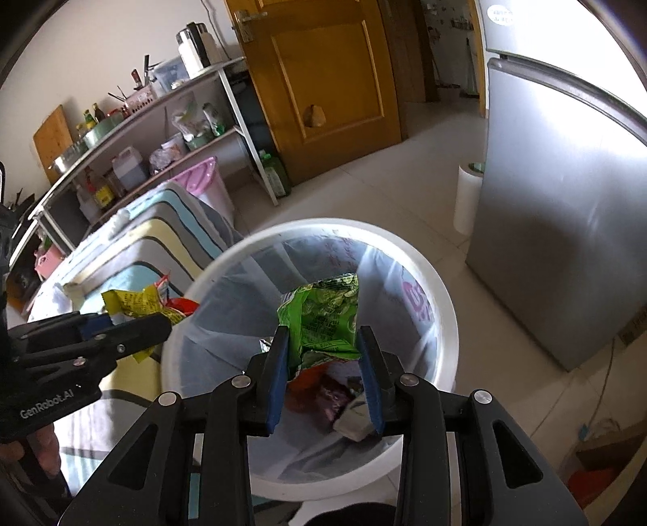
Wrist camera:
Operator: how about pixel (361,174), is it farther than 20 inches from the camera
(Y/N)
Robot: Y
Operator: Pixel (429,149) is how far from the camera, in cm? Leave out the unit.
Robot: 127.1
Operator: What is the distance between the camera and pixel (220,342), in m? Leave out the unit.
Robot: 0.244
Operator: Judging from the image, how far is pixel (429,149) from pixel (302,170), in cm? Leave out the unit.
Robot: 77.6
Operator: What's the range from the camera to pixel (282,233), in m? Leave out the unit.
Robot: 0.254
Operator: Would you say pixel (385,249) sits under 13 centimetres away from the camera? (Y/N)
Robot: N
